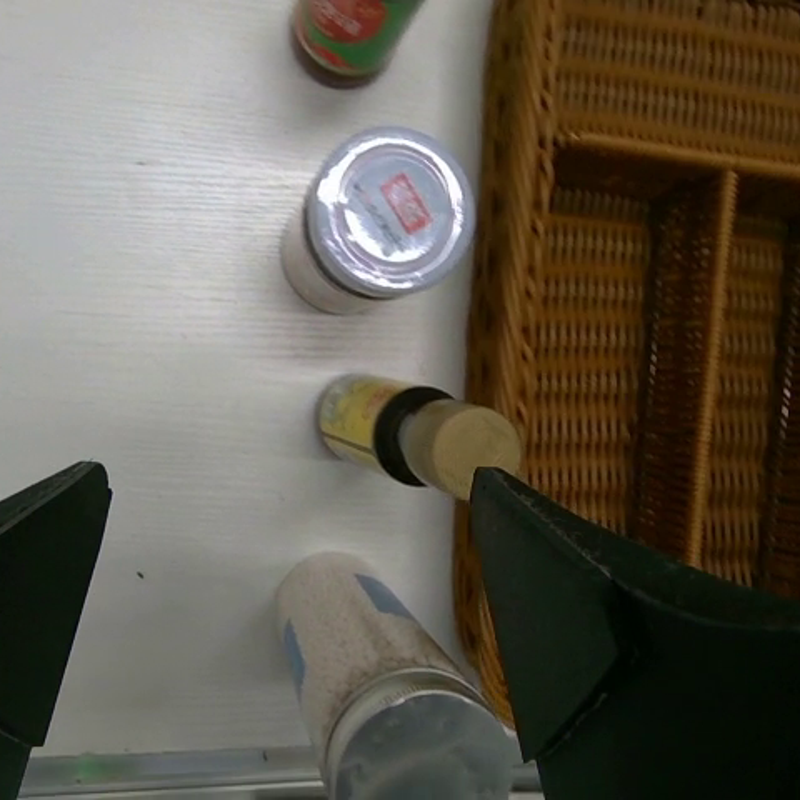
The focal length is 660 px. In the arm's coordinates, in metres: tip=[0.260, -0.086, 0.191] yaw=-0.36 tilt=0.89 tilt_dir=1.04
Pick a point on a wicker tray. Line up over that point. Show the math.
Wicker tray: pixel (664, 304)
Spot straight below the gripper: (230, 434)
Gap right in the image ≈ 0.224 m
Gap up in the image ≈ 0.067 m
Image right, in the arm's axes = (cos(yaw), sin(yaw)) = (cos(-0.36), sin(-0.36)) = (0.936, -0.352)
Image up, in the arm's axes = (-sin(yaw), cos(yaw)) = (0.352, 0.936)
Move = gap right * image right + gap up * image up = 0.224 * (0.936, -0.352) + 0.067 * (0.352, 0.936) = (0.233, -0.016) m
Target = tip + move = (0.260, -0.086) + (0.233, -0.016) = (0.493, -0.102) m
Length of the move = sqrt(0.233^2 + (-0.016)^2) = 0.234 m
Lined up already (within 0.02 m)? 0.234 >= 0.02, so no
